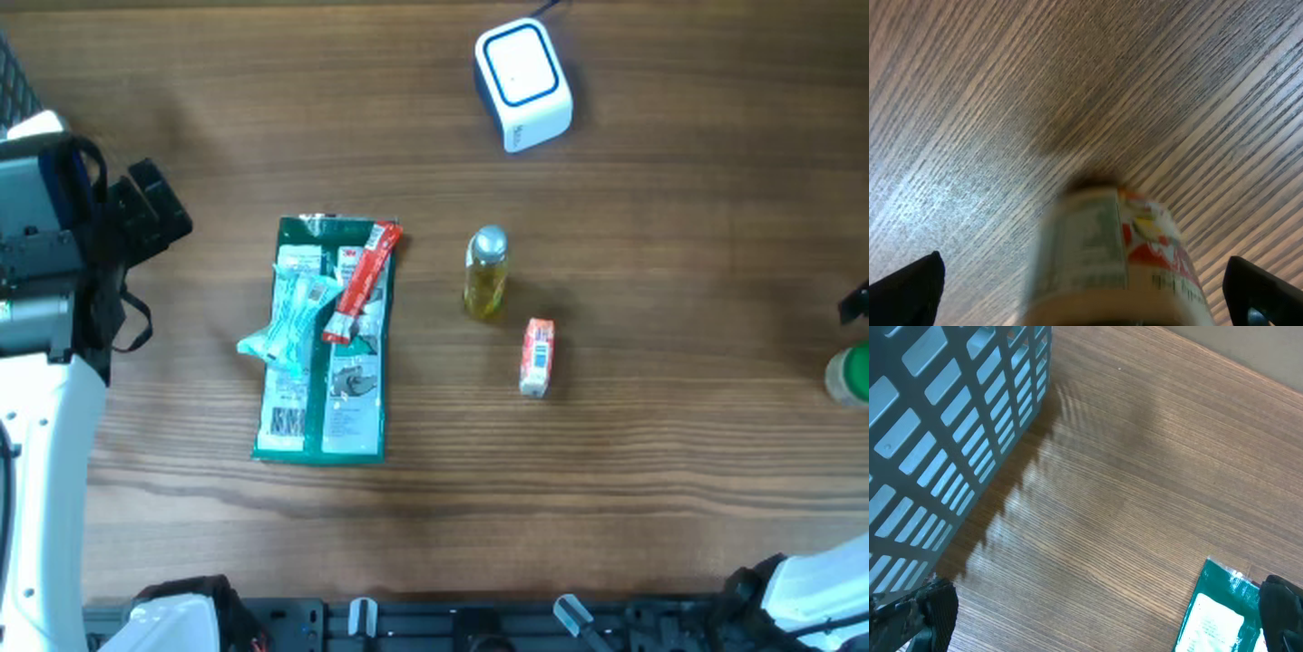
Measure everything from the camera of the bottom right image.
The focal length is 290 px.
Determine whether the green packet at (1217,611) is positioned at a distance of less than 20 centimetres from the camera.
nope
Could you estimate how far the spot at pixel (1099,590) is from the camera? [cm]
31.0 centimetres
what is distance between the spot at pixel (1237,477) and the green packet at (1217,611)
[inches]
6.6 inches
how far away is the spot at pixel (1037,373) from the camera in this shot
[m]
0.289 metres
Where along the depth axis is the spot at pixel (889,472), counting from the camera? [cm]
16.1 centimetres
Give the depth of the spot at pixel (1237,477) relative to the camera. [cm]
36.2 centimetres
